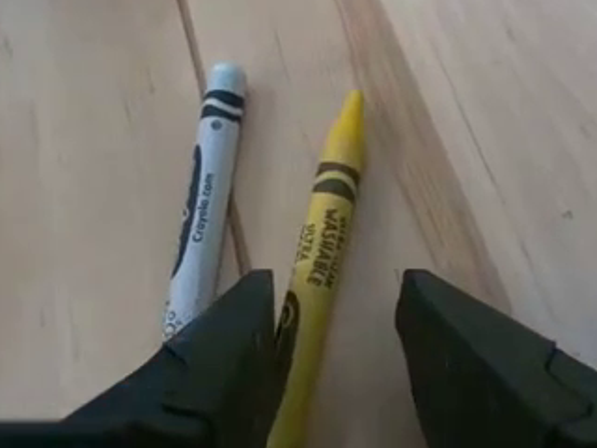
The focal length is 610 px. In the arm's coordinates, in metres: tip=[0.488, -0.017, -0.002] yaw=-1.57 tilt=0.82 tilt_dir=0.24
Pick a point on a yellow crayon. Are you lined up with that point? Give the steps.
Yellow crayon: pixel (316, 254)
Spot straight below the gripper: (343, 298)
Gap right in the picture ≈ -0.004 m
Gap up in the picture ≈ 0.007 m
Picture right, in the arm's axes = (cos(yaw), sin(yaw)) = (cos(-1.57), sin(-1.57)) = (0.001, -1.000)
Picture up, in the arm's axes = (-sin(yaw), cos(yaw)) = (1.000, 0.001)
Move = gap right × picture right + gap up × picture up = -0.004 × (0.001, -1.000) + 0.007 × (1.000, 0.001) = (0.007, 0.004) m
Goal = tip + move = (0.488, -0.017) + (0.007, 0.004) = (0.495, -0.013) m
Distance to move = √(0.007² + 0.004²) = 0.008 m
Lined up (within 0.02 m)? 0.008 < 0.02, so yes
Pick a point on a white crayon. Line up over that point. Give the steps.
White crayon: pixel (202, 200)
Spot straight below the gripper: (343, 298)
Gap right in the picture ≈ -0.027 m
Gap up in the picture ≈ 0.020 m
Picture right, in the arm's axes = (cos(yaw), sin(yaw)) = (cos(-1.57), sin(-1.57)) = (0.001, -1.000)
Picture up, in the arm's axes = (-sin(yaw), cos(yaw)) = (1.000, 0.001)
Move = gap right × picture right + gap up × picture up = -0.027 × (0.001, -1.000) + 0.020 × (1.000, 0.001) = (0.020, 0.027) m
Goal = tip + move = (0.488, -0.017) + (0.020, 0.027) = (0.508, 0.010) m
Distance to move = √(0.020² + 0.027²) = 0.034 m
Lined up to begin with (within 0.02 m)? 0.034 ≥ 0.02, so no
